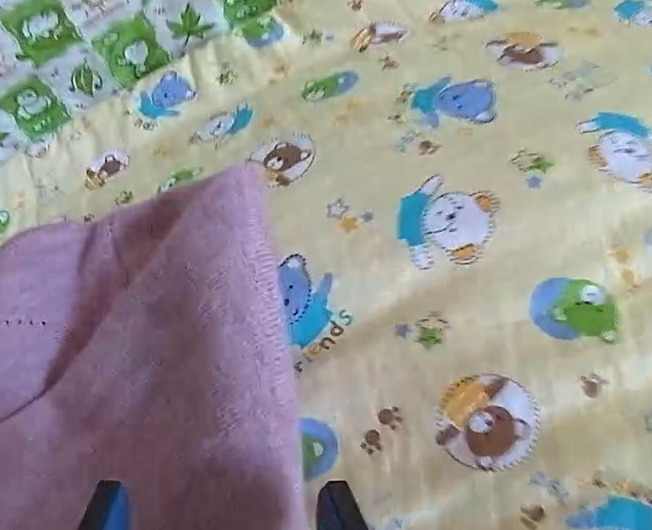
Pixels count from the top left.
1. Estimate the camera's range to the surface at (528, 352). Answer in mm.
154 millimetres
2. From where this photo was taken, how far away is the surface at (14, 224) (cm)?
28.0 centimetres
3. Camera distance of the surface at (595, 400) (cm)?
14.0 centimetres
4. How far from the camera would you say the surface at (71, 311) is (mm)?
198 millimetres
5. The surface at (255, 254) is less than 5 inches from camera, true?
no
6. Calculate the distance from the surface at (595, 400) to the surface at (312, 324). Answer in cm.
9.8 centimetres
